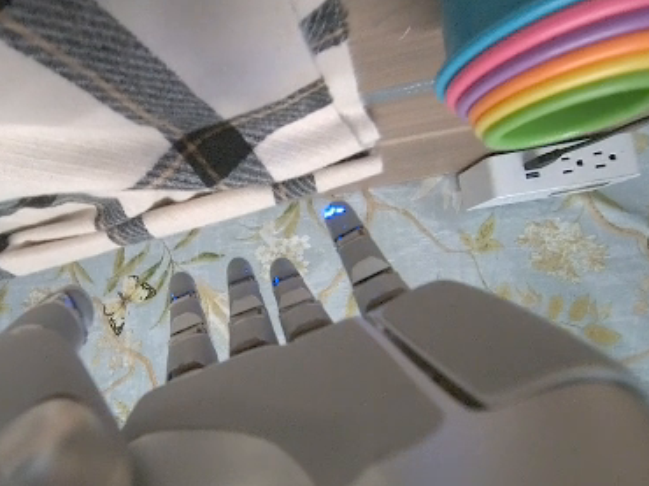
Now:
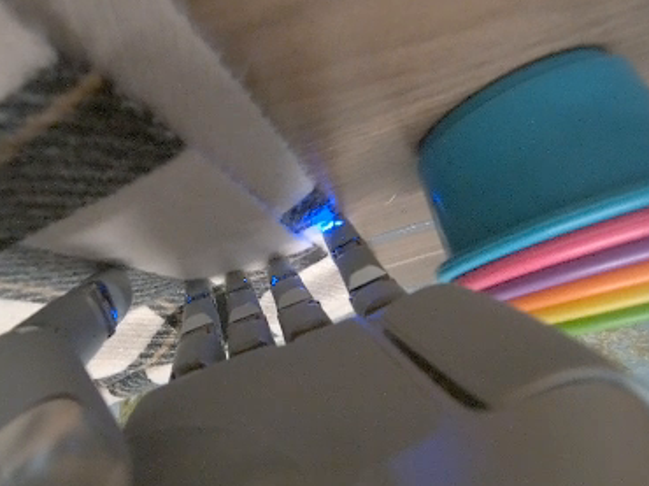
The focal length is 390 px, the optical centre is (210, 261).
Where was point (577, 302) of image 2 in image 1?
[550, 81]
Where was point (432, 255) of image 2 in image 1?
[429, 136]
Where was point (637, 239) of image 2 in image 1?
[612, 16]
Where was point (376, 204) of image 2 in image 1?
[390, 36]
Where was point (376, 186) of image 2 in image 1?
[395, 6]
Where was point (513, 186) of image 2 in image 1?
out of view
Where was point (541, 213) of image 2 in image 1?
out of view
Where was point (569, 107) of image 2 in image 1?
out of view
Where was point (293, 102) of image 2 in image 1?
out of view
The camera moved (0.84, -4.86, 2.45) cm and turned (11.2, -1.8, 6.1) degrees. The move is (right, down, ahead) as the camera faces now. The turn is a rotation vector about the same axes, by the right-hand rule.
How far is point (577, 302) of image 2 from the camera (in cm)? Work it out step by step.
Same point in image 1: (550, 81)
Lens distortion: small, but non-square pixels can throw off triangulation
Estimated depth ≈ 10.3 cm
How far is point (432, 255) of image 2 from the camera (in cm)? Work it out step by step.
Same point in image 1: (429, 136)
Lens distortion: small, but non-square pixels can throw off triangulation
Estimated depth ≈ 33.0 cm
